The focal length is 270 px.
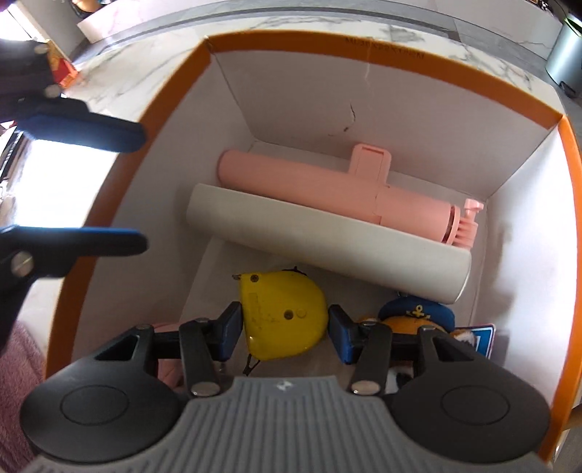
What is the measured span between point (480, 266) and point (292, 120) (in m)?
0.18

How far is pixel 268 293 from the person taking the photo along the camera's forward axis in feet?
0.42

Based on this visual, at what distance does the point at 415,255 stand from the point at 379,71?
0.10 metres

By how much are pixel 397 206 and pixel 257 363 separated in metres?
0.14

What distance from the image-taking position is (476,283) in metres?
0.16

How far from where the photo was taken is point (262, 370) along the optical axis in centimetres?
17.5

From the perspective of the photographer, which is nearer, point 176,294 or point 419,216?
point 419,216

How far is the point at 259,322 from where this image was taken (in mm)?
123

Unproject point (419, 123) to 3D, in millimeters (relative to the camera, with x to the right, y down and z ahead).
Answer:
(79, -73, 138)

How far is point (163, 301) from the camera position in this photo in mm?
168

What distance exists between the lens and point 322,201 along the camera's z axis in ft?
0.55

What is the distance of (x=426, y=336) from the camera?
79 mm

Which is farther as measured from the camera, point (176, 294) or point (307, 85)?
point (176, 294)

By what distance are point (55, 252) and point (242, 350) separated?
0.14 m

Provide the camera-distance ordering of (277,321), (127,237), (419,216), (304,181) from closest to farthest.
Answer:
(127,237) < (277,321) < (419,216) < (304,181)

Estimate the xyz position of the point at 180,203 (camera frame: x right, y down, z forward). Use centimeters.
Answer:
(-6.8, -2.7, 16.2)

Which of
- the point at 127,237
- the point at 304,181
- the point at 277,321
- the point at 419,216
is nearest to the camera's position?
the point at 127,237

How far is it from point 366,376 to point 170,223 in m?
0.14

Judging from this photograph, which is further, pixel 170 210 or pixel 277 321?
pixel 170 210

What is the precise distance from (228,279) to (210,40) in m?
0.16

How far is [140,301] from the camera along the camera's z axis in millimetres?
144

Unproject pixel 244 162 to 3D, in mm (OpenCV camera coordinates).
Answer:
(-31, -59, 185)

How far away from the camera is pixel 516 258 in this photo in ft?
0.40
